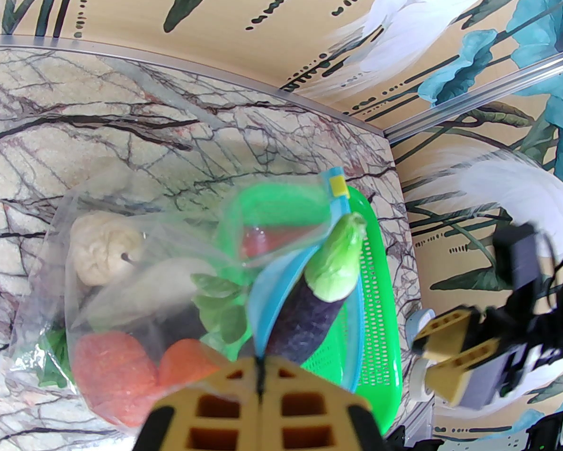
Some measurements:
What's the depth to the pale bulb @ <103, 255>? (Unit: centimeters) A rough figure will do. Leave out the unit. 23
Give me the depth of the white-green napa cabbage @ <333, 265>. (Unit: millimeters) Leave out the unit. 118
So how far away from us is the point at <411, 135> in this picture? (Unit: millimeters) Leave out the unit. 799
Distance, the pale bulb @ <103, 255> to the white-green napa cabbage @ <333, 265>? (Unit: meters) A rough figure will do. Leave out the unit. 0.20
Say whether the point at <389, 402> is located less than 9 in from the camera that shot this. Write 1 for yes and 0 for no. 0
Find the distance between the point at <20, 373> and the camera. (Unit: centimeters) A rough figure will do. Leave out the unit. 19
